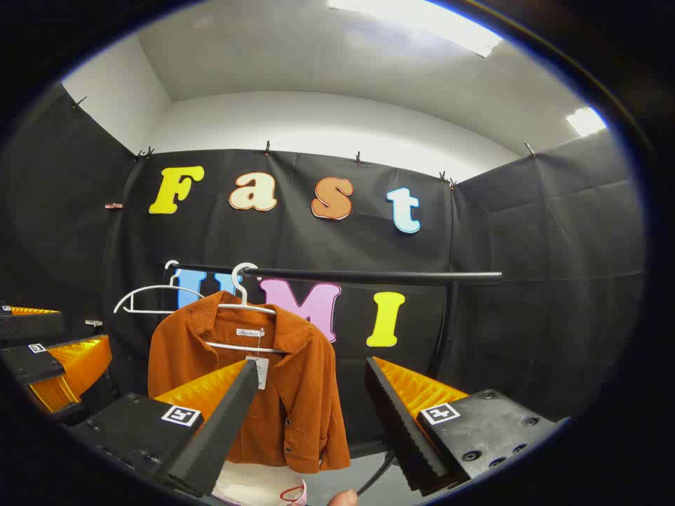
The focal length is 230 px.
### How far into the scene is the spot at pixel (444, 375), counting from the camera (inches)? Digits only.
37.7

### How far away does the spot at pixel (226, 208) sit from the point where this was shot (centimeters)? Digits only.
96.6

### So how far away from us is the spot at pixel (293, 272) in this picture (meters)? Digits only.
0.361

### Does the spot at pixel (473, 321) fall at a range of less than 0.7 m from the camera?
no

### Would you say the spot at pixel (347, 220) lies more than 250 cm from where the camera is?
no

